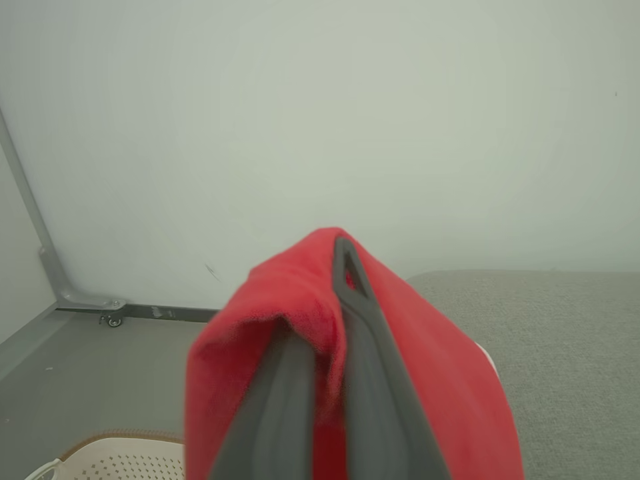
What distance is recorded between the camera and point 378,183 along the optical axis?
73.1cm

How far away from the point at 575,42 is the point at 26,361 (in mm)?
1427

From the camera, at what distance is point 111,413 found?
0.711 meters

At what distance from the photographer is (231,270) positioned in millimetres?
902

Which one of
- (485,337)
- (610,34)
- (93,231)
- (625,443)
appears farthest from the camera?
(93,231)

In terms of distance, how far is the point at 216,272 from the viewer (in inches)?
35.95

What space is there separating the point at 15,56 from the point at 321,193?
30.92 inches

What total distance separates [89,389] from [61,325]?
337 mm

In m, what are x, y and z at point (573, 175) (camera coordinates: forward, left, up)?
(0.651, -0.494, 0.125)

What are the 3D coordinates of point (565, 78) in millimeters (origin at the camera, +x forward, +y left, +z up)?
(588, -427, 280)

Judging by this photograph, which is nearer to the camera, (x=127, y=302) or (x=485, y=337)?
(x=485, y=337)

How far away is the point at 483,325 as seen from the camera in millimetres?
393

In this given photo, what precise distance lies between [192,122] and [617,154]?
854mm

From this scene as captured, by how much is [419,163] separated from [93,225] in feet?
2.866

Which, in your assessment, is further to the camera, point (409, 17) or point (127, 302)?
point (127, 302)

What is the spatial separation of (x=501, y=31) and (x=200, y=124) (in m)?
0.604

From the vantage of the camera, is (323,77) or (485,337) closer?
(485,337)

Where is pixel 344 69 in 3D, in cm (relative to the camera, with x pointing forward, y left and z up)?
(65.0, -4.8, 32.1)

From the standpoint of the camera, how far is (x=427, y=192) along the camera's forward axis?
28.31 inches

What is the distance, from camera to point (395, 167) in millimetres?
710

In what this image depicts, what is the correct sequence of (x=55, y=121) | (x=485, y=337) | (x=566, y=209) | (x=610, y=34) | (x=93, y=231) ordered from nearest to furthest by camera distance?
1. (x=485, y=337)
2. (x=610, y=34)
3. (x=566, y=209)
4. (x=55, y=121)
5. (x=93, y=231)

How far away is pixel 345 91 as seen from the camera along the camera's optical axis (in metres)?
0.667

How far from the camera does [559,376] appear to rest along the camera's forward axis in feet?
1.017
